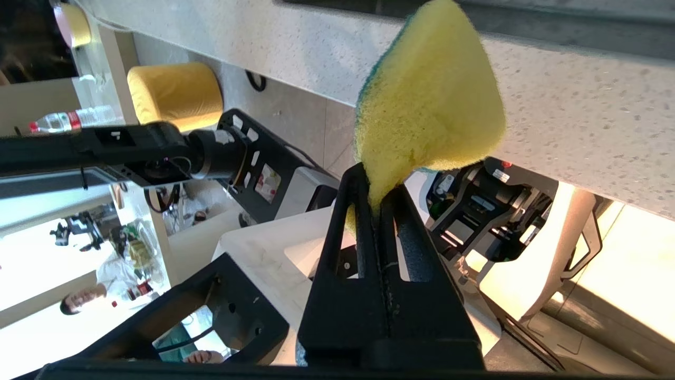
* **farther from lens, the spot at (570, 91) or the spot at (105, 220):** the spot at (105, 220)
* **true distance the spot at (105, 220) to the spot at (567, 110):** 177.7 inches
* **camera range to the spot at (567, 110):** 10.4 inches
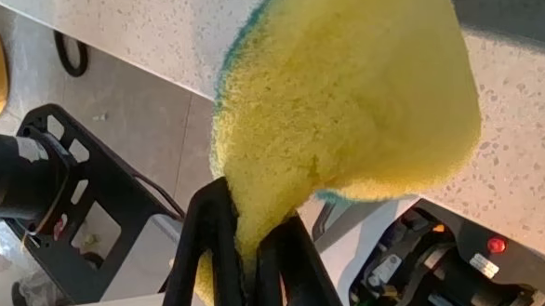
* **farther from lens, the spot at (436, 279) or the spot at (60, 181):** the spot at (436, 279)
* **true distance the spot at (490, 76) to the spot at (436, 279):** 31.3 inches
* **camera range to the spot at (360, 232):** 44.6 inches
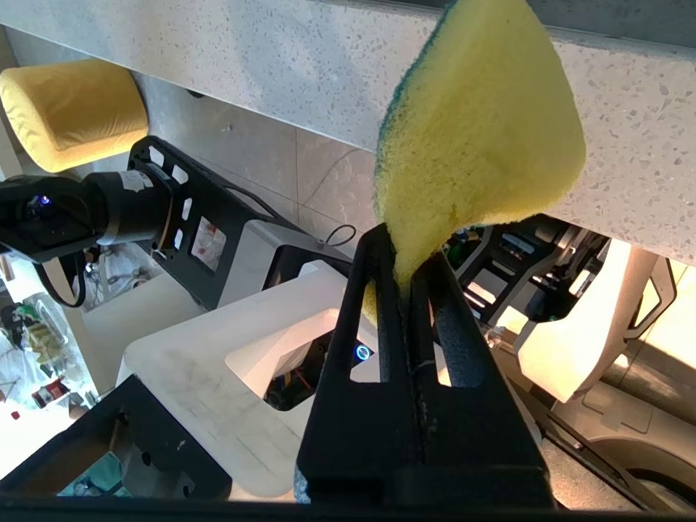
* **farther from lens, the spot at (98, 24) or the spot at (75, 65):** the spot at (75, 65)
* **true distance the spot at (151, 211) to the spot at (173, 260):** 3.0 inches
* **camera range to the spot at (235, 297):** 21.6 inches
